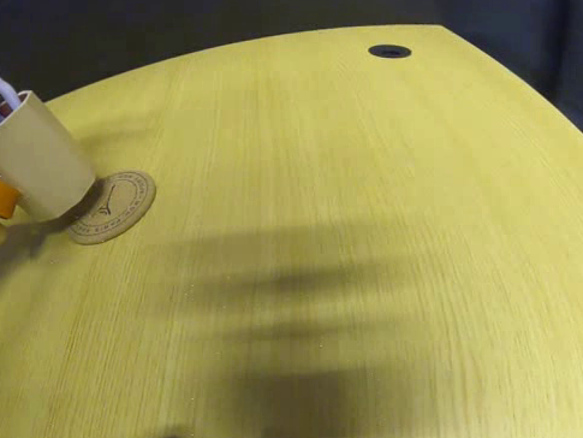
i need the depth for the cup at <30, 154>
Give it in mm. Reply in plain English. The cup at <30, 154> has a depth from the camera of 239 millimetres.
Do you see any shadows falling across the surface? Yes, there are several shadows.
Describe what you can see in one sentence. A pale cup with something sticking out of it is at the left beside a round brown coaster, on a light wooden tabletop with a dark round fitting near its far edge.
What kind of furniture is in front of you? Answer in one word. Table
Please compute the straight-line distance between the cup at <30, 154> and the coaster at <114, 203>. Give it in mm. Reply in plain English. The distance separating the cup at <30, 154> and the coaster at <114, 203> is roughly 90 millimetres.
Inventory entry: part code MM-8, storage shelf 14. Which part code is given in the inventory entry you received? The part code is MM-8.
